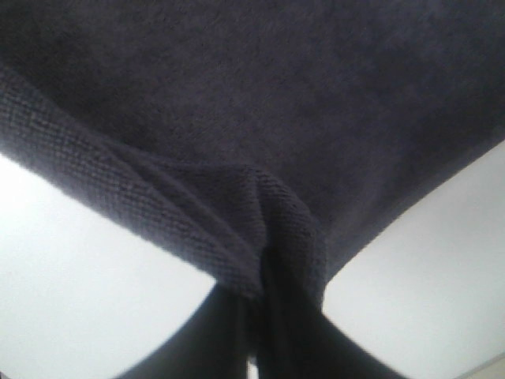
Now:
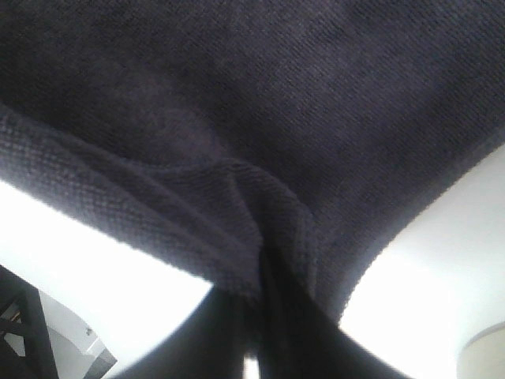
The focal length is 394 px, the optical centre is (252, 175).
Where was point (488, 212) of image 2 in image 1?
[372, 331]
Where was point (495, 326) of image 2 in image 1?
out of view
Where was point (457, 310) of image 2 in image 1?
out of view
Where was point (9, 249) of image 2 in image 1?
[9, 355]
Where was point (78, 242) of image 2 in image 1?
[70, 350]
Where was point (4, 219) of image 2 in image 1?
[10, 329]
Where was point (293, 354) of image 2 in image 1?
on the gripper
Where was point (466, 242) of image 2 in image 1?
hidden
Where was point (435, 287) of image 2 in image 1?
out of view
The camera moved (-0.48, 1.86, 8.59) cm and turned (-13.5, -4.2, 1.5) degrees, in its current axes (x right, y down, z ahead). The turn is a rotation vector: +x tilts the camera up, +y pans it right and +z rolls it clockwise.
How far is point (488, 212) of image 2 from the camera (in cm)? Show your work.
Same point in image 1: (372, 331)
Lens distortion: small
Corrected for the turn = (372, 331) rotated by (13.5, 4.2, -1.5) degrees = (399, 230)
Disparity in x = 399 − 488 = -89 px
Pixels from centre = 399 − 252 = 147 px
Depth = (focal length × move right − pixels from centre × move ahead) ÷ disparity = (394 × (-0.48) − 147 × 8.59) ÷ (-89) = (-189.12 − 1262.73) ÷ (-89) = -1451.85 ÷ (-89) = 16.3 cm
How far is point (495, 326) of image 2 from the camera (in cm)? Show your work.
Same point in image 1: out of view, so can't triangulate
Depth by eye ≈ 18.5 cm
